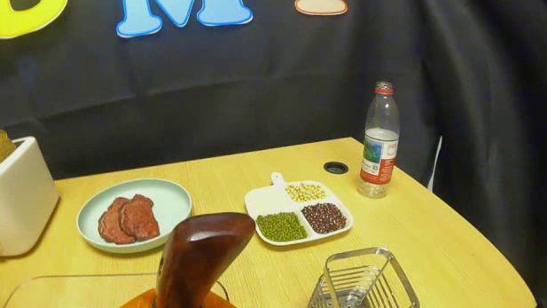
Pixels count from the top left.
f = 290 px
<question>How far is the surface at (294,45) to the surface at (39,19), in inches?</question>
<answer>~27.7 inches.</answer>
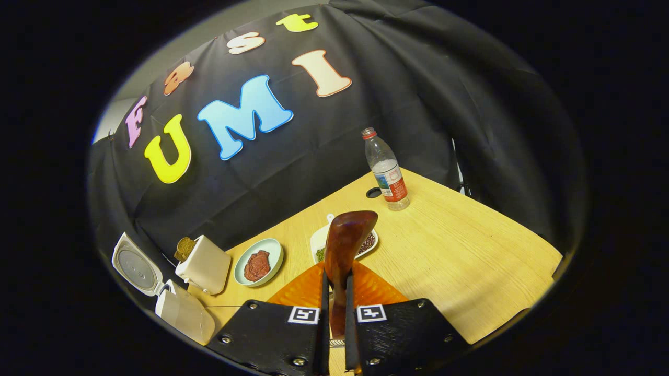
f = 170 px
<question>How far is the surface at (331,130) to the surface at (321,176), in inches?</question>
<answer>~9.1 inches.</answer>
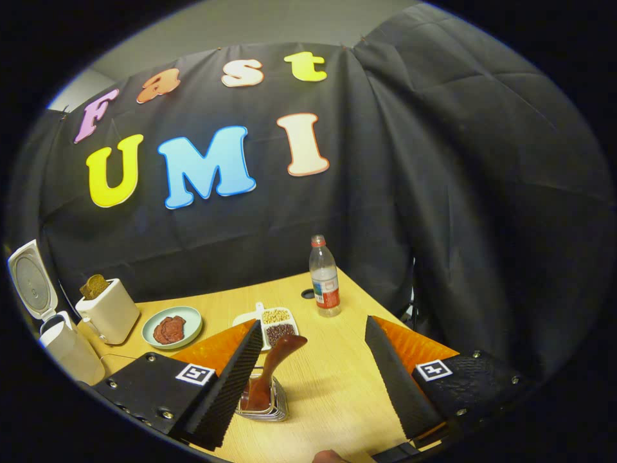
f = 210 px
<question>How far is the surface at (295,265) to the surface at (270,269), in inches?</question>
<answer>~4.2 inches.</answer>
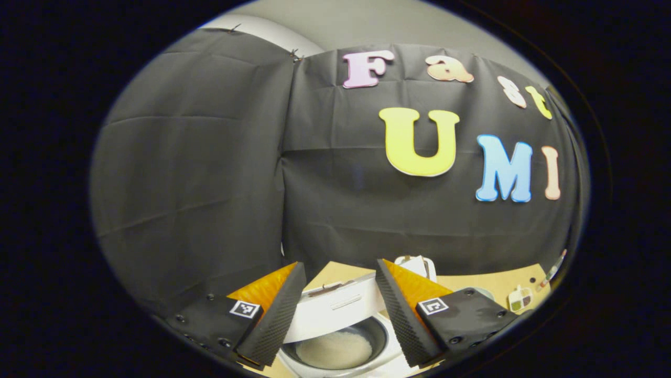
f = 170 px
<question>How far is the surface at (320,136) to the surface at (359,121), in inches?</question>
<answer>~8.4 inches.</answer>
